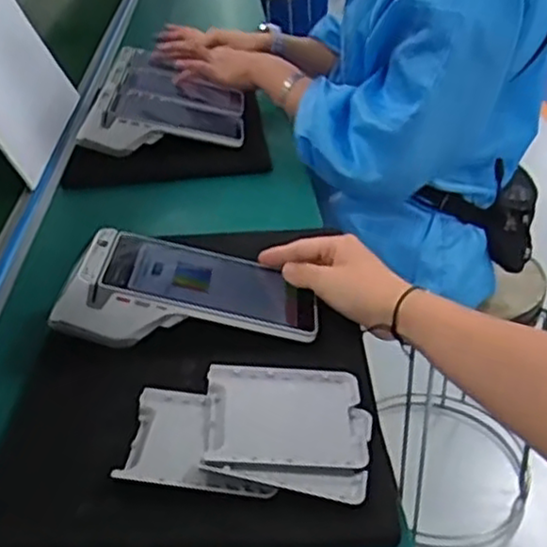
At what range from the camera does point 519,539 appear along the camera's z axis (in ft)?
4.233

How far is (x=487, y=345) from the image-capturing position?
45.1 centimetres

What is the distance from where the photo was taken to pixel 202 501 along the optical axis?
0.431 meters

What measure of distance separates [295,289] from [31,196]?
397mm

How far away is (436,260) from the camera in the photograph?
0.909 meters

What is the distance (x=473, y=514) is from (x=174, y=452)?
1032mm

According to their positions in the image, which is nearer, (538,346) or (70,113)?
(538,346)

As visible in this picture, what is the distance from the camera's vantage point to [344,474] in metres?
0.438

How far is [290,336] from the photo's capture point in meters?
0.543

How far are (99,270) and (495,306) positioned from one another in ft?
2.354

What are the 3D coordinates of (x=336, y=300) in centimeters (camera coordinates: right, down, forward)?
(4.7, 2.0, 53.7)

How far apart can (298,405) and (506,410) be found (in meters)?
0.129

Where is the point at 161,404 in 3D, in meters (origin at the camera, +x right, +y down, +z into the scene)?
(-0.076, 0.088, 0.487)

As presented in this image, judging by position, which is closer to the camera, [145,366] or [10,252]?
[145,366]

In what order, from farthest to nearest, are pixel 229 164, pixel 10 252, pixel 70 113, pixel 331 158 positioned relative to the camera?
pixel 70 113, pixel 229 164, pixel 331 158, pixel 10 252

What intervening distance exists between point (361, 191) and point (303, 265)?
28.8 centimetres

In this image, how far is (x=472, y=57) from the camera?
734 millimetres

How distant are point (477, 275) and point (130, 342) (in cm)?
54.2

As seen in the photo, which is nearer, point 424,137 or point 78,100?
point 424,137

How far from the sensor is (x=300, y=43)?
107.2 cm

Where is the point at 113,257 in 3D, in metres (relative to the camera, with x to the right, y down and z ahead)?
(-0.125, -0.013, 0.554)

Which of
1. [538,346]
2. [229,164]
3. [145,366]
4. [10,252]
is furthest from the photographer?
[229,164]

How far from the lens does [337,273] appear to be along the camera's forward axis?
540 mm
